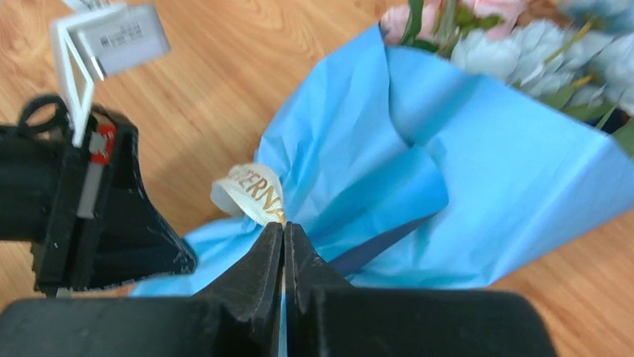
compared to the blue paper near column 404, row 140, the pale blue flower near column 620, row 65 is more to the right in this shot.
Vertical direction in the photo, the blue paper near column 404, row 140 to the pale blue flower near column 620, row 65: up.
